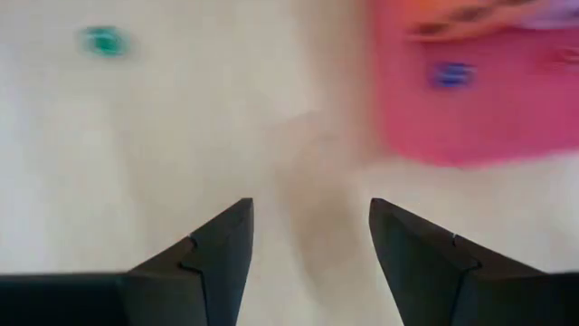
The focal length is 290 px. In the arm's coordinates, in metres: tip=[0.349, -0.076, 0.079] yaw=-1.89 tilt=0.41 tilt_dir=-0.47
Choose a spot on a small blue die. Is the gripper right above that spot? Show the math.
Small blue die: pixel (455, 72)
Spot straight below the gripper: (294, 196)
Offset right in the image: about 0.103 m
Offset up in the image: about 0.081 m
Image right, in the arm's axes = (cos(yaw), sin(yaw)) = (cos(-1.89), sin(-1.89)) = (-0.314, -0.949)
Image up, in the arm's axes = (-sin(yaw), cos(yaw)) = (0.949, -0.314)
Move = offset right * image right + offset up * image up = 0.103 * (-0.314, -0.949) + 0.081 * (0.949, -0.314) = (0.045, -0.123) m
Target = tip + move = (0.349, -0.076) + (0.045, -0.123) = (0.394, -0.199) m
Length of the move = sqrt(0.045^2 + (-0.123)^2) = 0.131 m
Lined up (within 0.02 m)? 0.131 >= 0.02, so no
